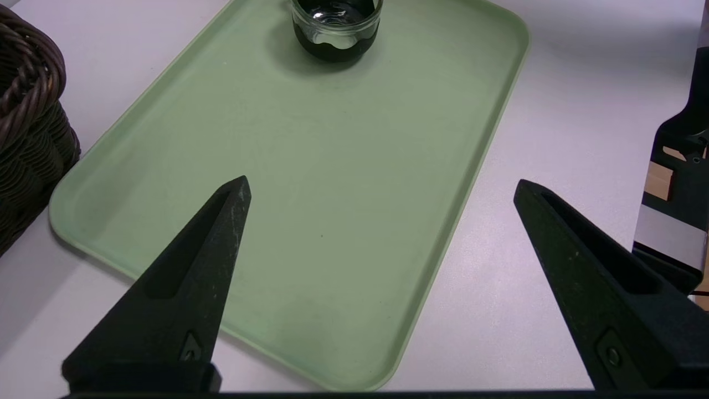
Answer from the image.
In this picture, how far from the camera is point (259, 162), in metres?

Point (259, 162) sits about 0.28 m away.

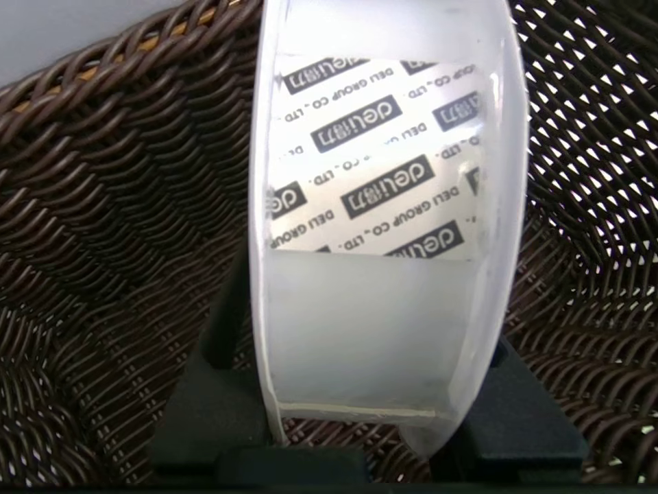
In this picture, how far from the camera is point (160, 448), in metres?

Point (160, 448) sits about 0.07 m away.

